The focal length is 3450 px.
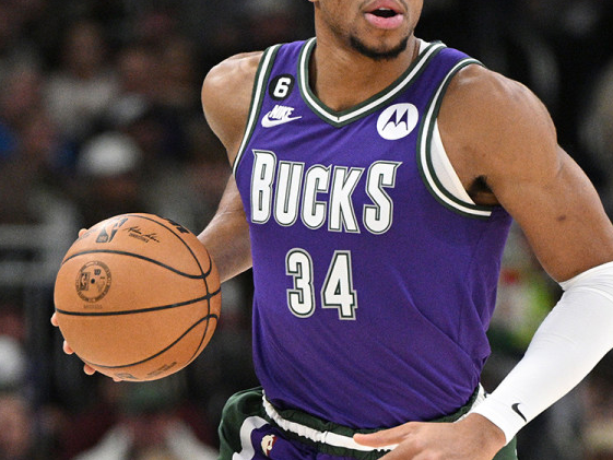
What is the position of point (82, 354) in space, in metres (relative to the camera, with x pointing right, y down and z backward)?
(-0.60, 0.34, -9.29)

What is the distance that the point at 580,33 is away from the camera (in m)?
23.9

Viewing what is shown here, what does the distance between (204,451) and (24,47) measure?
5861 millimetres

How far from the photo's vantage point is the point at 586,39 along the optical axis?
2361 cm

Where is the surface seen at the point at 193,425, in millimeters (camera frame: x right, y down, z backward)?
(-607, 1055, -18594)

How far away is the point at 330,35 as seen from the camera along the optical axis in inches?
361

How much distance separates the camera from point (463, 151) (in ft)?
28.3

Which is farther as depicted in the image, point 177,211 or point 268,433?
point 177,211

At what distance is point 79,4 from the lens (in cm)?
2425

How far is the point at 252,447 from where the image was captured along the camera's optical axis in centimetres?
924

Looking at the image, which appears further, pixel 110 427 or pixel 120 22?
pixel 120 22

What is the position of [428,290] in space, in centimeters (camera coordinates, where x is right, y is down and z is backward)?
(31, 15, -874)

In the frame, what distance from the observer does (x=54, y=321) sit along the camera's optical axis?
9399mm

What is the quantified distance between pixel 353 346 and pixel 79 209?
36.8ft

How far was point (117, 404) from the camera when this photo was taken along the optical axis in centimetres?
1867

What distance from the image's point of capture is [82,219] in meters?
19.8

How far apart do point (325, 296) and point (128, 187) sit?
10.7m

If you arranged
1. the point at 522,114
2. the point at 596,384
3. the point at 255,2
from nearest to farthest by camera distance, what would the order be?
1. the point at 522,114
2. the point at 596,384
3. the point at 255,2

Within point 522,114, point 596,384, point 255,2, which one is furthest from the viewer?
point 255,2

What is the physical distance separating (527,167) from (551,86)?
1482cm

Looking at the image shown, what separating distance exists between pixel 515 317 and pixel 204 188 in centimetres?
195

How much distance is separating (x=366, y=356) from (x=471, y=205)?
47 centimetres

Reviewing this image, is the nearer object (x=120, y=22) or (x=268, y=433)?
(x=268, y=433)
